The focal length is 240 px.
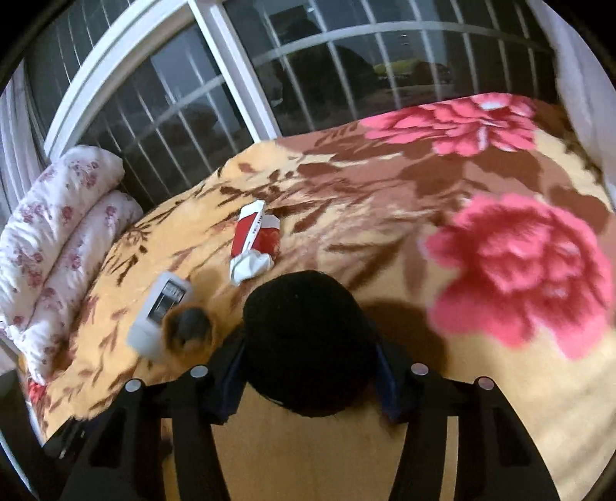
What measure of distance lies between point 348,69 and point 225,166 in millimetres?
355

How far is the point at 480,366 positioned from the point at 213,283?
0.24 m

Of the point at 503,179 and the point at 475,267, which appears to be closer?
the point at 475,267

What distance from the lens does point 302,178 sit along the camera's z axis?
31.4 centimetres

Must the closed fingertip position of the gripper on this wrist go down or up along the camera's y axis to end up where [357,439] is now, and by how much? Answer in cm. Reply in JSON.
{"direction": "down", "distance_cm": 6.0}

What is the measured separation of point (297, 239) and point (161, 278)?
0.443 feet

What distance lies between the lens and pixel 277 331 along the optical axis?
95 millimetres

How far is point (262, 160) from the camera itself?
395 mm

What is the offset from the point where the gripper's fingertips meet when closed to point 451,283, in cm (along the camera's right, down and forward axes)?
(9.7, -2.5, 1.5)

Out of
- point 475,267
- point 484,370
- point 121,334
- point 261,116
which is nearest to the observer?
point 484,370

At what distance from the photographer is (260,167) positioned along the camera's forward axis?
39.4 cm

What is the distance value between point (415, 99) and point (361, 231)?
1.510ft

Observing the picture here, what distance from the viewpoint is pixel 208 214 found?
0.34 m

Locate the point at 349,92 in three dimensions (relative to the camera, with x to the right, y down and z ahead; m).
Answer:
(0.090, -0.402, 0.431)

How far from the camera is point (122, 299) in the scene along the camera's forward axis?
0.27 metres

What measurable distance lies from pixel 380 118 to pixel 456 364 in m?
0.42

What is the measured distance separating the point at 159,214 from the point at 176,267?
0.29 metres

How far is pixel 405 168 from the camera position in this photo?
255mm

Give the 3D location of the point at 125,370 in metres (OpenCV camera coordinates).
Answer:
(-0.204, 0.115, 0.183)

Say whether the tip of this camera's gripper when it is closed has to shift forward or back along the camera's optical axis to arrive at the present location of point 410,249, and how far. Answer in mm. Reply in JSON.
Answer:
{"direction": "forward", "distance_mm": 46}

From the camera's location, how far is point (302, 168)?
337 mm

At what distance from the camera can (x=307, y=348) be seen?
3.52 inches

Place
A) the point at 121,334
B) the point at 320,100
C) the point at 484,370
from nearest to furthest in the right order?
1. the point at 484,370
2. the point at 121,334
3. the point at 320,100

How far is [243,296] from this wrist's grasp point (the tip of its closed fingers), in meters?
0.09

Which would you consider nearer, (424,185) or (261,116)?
(424,185)

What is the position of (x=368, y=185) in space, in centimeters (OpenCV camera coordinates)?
(6.6, -9.3, 25.4)

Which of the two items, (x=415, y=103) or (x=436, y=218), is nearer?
(x=436, y=218)
